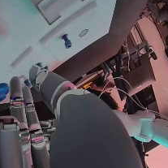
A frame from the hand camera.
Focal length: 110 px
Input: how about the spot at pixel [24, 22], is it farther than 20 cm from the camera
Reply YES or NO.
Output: NO.
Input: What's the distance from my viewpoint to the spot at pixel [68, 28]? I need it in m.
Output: I'd say 0.19 m.
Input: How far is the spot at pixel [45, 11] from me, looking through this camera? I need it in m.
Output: I'd say 0.11 m.
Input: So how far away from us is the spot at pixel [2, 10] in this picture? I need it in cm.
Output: Maybe 9 cm.
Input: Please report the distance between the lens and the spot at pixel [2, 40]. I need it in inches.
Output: About 5 in.
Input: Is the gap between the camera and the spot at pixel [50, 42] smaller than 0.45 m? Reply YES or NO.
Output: YES.
